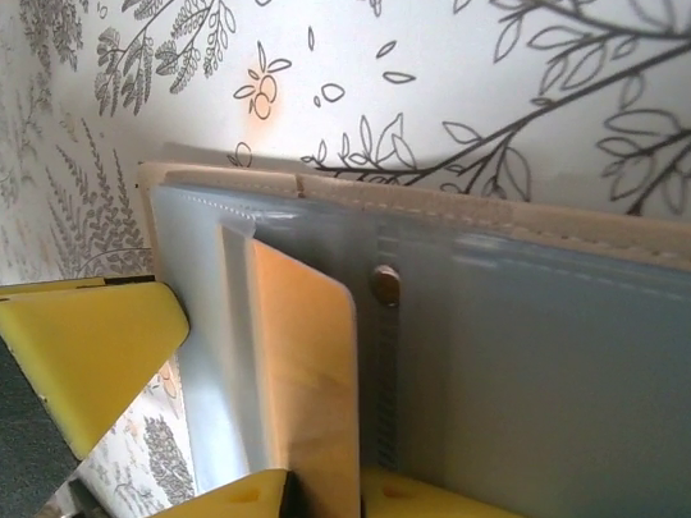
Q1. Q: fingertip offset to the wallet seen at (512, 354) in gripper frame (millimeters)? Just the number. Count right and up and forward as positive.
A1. 23, 39, -16

